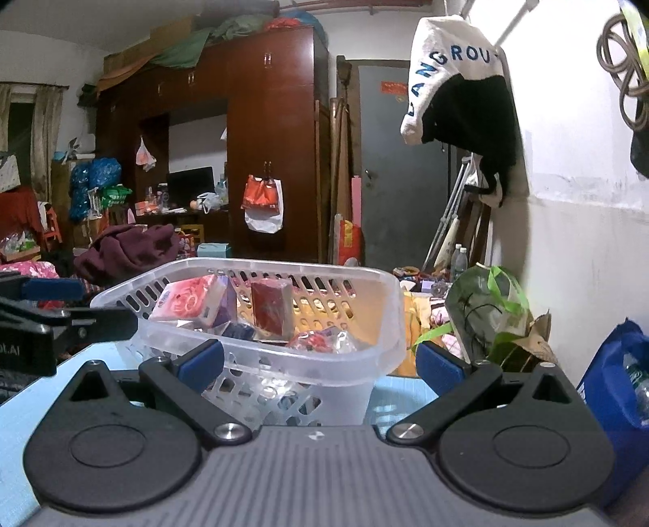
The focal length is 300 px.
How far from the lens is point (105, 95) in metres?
2.394

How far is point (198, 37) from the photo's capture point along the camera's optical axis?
2036 mm

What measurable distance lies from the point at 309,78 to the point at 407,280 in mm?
1720

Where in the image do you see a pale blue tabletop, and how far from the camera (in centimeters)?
[406, 395], 30.8 centimeters

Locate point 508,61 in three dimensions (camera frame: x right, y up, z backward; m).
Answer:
(0.770, 0.874, -0.846)

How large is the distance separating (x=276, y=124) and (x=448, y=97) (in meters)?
1.621

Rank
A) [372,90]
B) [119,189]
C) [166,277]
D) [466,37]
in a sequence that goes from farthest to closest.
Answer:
[119,189] > [372,90] > [466,37] > [166,277]

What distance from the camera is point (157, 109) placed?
92.31 inches

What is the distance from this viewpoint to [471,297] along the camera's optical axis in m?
0.851

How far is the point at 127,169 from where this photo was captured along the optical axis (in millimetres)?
2599

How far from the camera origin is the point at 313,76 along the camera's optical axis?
6.612 feet

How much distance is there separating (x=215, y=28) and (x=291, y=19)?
0.757 m

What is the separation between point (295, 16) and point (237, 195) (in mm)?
1787

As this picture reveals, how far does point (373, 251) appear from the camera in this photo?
2632 mm

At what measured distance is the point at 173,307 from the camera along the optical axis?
10.45 inches

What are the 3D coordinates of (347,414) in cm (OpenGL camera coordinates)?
(1.9, -10.5, -20.5)

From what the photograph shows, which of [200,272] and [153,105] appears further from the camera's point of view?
[153,105]

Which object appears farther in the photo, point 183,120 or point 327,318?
point 183,120
